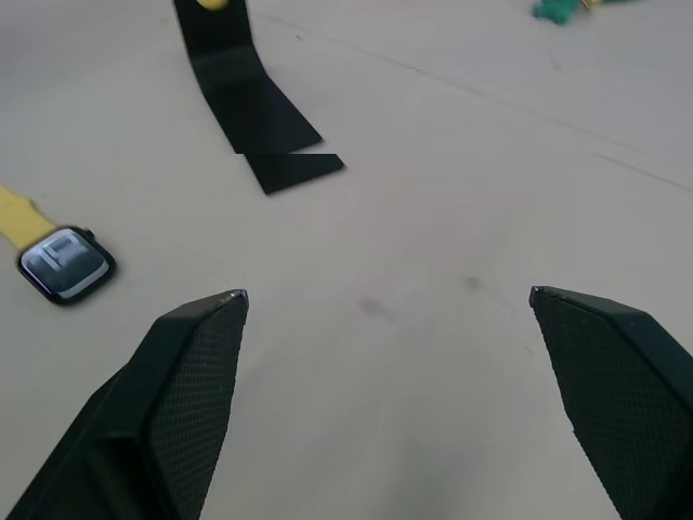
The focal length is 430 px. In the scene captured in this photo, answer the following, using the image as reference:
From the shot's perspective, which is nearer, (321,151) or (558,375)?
(558,375)

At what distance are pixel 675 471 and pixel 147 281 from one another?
8.37 inches

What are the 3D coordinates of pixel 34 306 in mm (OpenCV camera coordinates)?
(-151, 22, 204)

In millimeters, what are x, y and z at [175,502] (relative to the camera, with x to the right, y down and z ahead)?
(-26, 36, 63)

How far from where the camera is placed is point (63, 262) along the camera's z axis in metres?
0.21

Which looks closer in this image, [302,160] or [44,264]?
[44,264]

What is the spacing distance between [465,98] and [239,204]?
19.3 centimetres

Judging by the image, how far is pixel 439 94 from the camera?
32.4cm

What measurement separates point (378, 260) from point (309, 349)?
0.201 feet

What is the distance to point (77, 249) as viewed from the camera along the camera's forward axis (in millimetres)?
217

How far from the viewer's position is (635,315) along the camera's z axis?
74mm

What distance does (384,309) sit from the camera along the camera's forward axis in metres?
0.20

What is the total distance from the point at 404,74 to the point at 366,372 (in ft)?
0.84

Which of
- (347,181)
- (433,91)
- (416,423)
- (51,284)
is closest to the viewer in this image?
(416,423)

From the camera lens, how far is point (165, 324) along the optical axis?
0.242 ft

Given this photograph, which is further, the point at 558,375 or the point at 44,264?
the point at 44,264

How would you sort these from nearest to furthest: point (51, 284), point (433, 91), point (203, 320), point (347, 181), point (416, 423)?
1. point (203, 320)
2. point (416, 423)
3. point (51, 284)
4. point (347, 181)
5. point (433, 91)

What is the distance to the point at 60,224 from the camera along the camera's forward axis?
234 millimetres

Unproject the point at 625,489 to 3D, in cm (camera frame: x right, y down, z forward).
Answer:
(4.6, 3.8, 7.0)

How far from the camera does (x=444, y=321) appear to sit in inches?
7.81

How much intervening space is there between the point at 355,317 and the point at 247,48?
0.729 ft

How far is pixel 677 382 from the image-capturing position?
61mm
